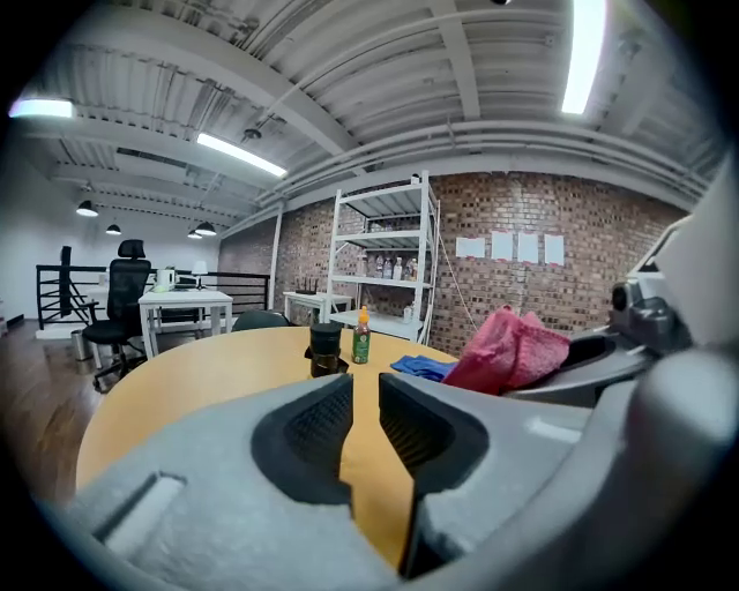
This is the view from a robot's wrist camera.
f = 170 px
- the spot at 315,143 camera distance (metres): 2.07
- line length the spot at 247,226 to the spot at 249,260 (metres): 1.03
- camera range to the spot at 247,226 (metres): 4.23
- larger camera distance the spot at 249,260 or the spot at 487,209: spot at 249,260
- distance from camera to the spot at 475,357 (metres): 0.10
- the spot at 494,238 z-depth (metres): 1.54
